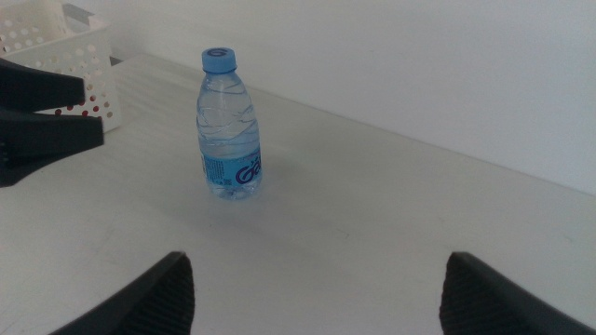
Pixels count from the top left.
How far left or right, up or down, and forward or back must the fingertips move to reach the blue cap in cm? A rough figure will do. Just the number. Count right and down and forward as positive.
[-8, -3, 30]
How far does the arm still need to advance before the fingertips are even with the bottle in cm? A rough figure will do. Just the number.
30
Please say if the bottle is on the left or right of the tool.
left
